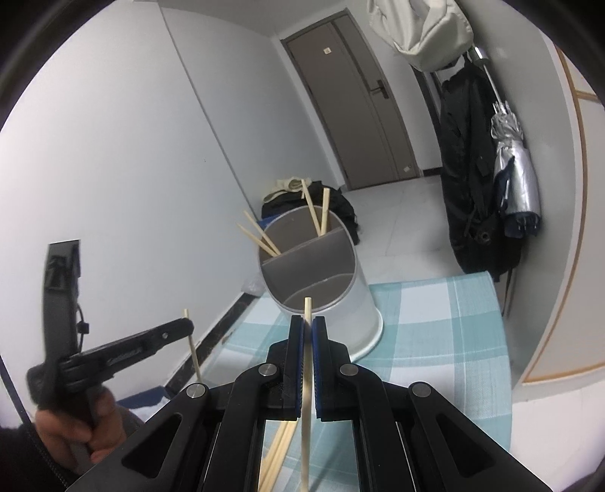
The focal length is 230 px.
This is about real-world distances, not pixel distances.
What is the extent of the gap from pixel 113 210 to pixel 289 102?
1.909 meters

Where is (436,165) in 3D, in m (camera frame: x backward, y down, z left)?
(-1.982, -0.985, -1.309)

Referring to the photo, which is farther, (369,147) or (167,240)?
(369,147)

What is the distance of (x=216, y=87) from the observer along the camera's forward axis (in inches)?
46.39

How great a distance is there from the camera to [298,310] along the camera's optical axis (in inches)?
9.23

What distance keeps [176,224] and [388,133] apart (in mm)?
2111

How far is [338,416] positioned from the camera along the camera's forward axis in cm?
6.6

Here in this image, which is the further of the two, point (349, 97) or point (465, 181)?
point (349, 97)

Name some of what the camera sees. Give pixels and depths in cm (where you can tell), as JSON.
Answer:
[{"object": "black coat", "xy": [473, 170], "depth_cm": 31.4}, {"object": "silver umbrella", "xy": [516, 181]}]

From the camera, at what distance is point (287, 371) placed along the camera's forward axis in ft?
0.258

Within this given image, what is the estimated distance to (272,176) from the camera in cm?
163.8

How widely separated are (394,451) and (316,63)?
2.779m

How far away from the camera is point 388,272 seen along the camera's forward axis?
3.562 feet

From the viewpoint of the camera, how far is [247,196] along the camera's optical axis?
4.637ft

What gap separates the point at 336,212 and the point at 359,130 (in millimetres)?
1377

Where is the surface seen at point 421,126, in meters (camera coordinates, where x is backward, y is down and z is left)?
(-1.808, -1.328, -1.104)

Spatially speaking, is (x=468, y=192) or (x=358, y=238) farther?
(x=358, y=238)

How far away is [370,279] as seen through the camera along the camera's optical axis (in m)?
1.099
